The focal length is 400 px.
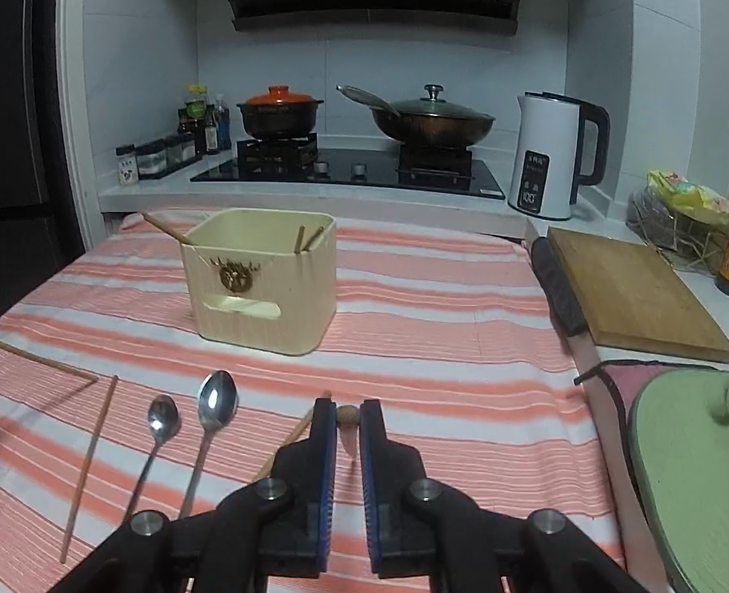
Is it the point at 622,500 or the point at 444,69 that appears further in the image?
the point at 444,69

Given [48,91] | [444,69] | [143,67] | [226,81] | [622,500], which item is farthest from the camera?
[226,81]

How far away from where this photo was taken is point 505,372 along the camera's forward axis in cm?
42.1

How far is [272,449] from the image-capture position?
336mm

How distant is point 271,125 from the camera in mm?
982

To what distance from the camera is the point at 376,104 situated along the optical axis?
77.7 centimetres

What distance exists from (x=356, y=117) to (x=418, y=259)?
0.800 m

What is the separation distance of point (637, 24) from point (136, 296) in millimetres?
1098

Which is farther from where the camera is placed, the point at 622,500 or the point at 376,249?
the point at 376,249

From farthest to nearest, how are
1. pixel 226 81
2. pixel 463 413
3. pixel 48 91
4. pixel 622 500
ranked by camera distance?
1. pixel 226 81
2. pixel 48 91
3. pixel 463 413
4. pixel 622 500

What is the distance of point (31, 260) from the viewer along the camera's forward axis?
37.51 inches

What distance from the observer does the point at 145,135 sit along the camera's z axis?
40.12 inches

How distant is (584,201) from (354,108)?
0.782 meters

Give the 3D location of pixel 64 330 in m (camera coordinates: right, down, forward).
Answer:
(-0.430, 0.048, 0.460)

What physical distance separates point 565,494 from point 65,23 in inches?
48.51

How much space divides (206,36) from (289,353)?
1318 millimetres

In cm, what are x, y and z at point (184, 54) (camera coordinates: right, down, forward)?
(-60.9, -84.2, 110.7)

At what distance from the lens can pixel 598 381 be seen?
0.347 meters

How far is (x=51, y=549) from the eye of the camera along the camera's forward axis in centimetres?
20.3

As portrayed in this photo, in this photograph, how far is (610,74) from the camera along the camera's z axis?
72.8 cm

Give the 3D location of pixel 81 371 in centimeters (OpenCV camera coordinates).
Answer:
(-34.3, 9.1, 39.6)

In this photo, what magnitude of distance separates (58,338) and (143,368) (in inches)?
7.06

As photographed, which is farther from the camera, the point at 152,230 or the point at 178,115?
the point at 178,115
